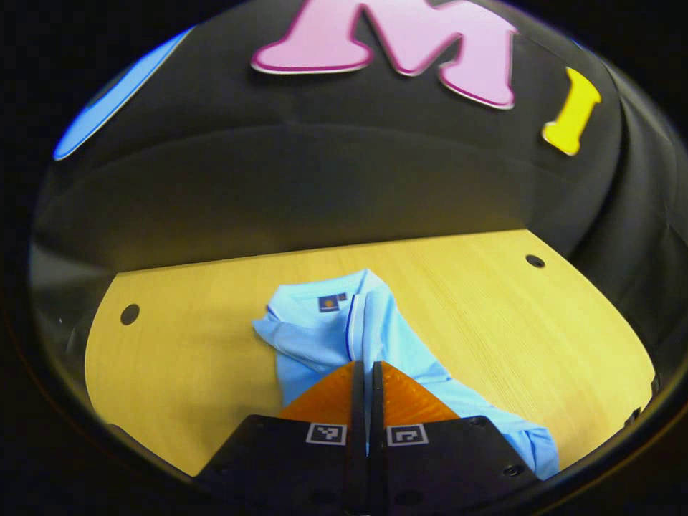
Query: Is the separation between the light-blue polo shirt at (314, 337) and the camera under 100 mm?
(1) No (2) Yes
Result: 1
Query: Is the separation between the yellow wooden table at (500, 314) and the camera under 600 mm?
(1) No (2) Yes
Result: 2
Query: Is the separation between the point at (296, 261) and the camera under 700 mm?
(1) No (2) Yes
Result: 2
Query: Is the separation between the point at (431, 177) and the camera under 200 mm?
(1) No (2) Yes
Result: 1
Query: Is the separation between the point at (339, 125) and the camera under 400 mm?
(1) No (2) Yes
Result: 2
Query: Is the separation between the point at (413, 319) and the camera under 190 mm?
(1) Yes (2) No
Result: 2
